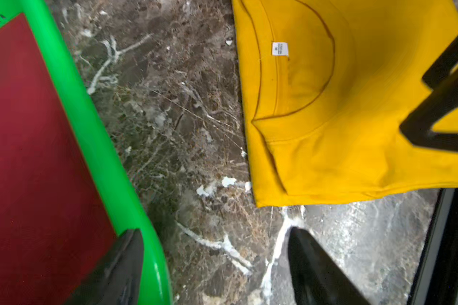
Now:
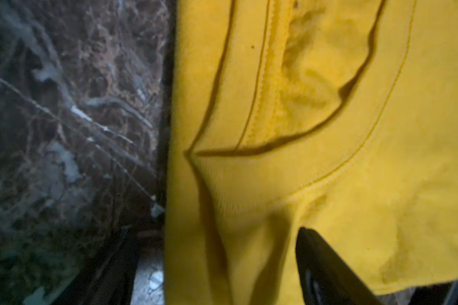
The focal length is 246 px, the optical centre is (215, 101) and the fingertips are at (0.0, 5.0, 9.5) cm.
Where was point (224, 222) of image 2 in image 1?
[270, 146]
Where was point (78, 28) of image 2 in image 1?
[206, 88]
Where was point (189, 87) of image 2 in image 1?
[248, 98]
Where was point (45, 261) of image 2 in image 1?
[203, 174]
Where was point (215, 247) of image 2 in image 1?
[270, 159]
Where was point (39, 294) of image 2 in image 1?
[202, 187]
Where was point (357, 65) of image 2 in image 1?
[327, 76]
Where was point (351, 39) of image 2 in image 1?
[321, 65]
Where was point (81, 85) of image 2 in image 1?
[209, 107]
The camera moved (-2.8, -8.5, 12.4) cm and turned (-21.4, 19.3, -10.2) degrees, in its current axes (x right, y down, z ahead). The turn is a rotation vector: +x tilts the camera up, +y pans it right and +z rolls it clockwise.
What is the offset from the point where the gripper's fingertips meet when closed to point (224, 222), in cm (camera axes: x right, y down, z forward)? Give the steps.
Match in image 1: (270, 146)
Lens distortion: small
With the camera's turn undone = (270, 146) rotated by (21.4, -19.3, 10.2) degrees = (185, 54)
Shift in y = 54 - 222 = -168 px
Pixels from centre = 54 - 101 = -47 px
Depth = (focal length · move down - pixels from centre · move ahead) / shift = (246 · (-8.5) - (-47) · 12.4) / (-168) = (-2091 - (-582.8)) / (-168) = -1508.2 / (-168) = 9.0 cm
Right of the camera ≈ 0.3 cm
Down from the camera ≈ 4.2 cm
Offset = (right, down, depth) - fingertips = (0.3, 4.2, 9.0) - (0.0, 5.0, 9.5) = (0.3, -0.8, -0.5) cm
Between the fingers? maybe
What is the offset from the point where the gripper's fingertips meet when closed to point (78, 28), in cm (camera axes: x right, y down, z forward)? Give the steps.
Match in image 1: (206, 88)
Lens distortion: small
With the camera's turn undone = (206, 88) rotated by (21.4, -19.3, 10.2) degrees = (125, -26)
Shift in y = -26 - 28 = -54 px
Pixels from centre = -26 - 101 = -127 px
Depth = (focal length · move down - pixels from centre · move ahead) / shift = (246 · (-8.5) - (-127) · 12.4) / (-54) = (-2091 - (-1574.8)) / (-54) = -516.2 / (-54) = 9.6 cm
Right of the camera ≈ -5.3 cm
Down from the camera ≈ -2.7 cm
Offset = (right, down, depth) - fingertips = (-5.3, -2.7, 9.6) - (0.0, 5.0, 9.5) = (-5.3, -7.7, 0.1) cm
Between the fingers? no
